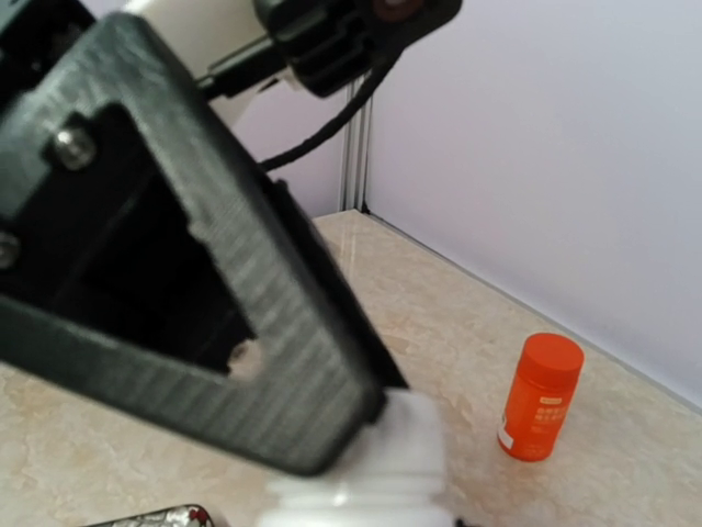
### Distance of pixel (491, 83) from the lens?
approx. 706 mm

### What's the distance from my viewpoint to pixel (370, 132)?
approx. 938 mm

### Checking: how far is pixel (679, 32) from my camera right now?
approx. 493 mm

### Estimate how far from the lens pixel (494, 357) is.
approx. 606 mm

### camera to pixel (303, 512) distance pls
approx. 76 mm

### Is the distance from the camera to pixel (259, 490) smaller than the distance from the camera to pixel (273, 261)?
nope

